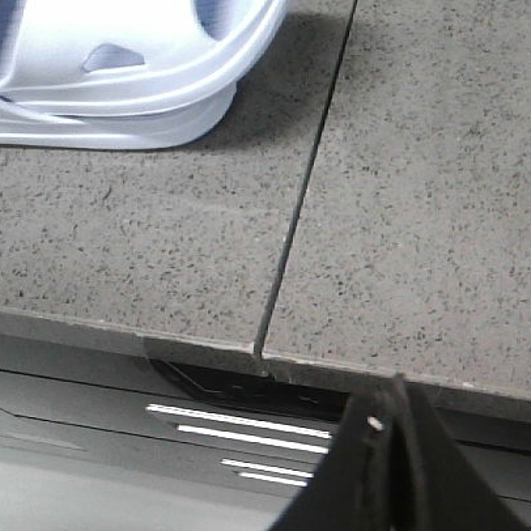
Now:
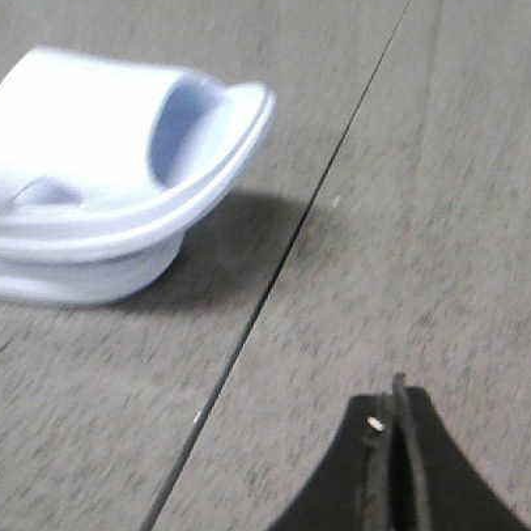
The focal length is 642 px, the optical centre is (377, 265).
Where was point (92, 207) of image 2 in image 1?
[155, 65]
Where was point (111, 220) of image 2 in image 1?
[177, 71]
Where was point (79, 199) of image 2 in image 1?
[142, 58]
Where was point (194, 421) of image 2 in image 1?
[283, 242]
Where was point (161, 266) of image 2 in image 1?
[224, 106]
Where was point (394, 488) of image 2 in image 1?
on the gripper
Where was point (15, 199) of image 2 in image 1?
[84, 65]
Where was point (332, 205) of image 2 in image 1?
[373, 18]
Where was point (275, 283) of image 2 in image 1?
[329, 109]
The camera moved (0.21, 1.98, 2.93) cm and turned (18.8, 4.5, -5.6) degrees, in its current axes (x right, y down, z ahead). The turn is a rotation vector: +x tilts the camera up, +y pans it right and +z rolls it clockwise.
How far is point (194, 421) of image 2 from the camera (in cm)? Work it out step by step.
In image 1: (283, 242)
Lens distortion: small
With the camera's turn undone = (283, 242) rotated by (-18.8, -4.5, 5.6) degrees = (218, 447)
Shift in y = 447 - 421 = 26 px
Pixels from centre = 447 - 265 = 182 px
Depth = (focal length · move down - pixels from centre · move ahead) / shift = (642 · 1.98 - 182 · 2.93) / 26 = (1271.16 - 533.26) / 26 = 737.9 / 26 = 28.4 cm
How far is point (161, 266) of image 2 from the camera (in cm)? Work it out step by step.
In image 1: (224, 106)
Lens distortion: small
With the camera's turn undone = (224, 106) rotated by (-18.8, -4.5, 5.6) degrees = (181, 302)
Shift in y = 302 - 266 = 36 px
Pixels from centre = 302 - 265 = 37 px
Depth = (focal length · move down - pixels from centre · move ahead) / shift = (642 · 1.98 - 37 · 2.93) / 36 = (1271.16 - 108.41) / 36 = 1162.75 / 36 = 32.3 cm
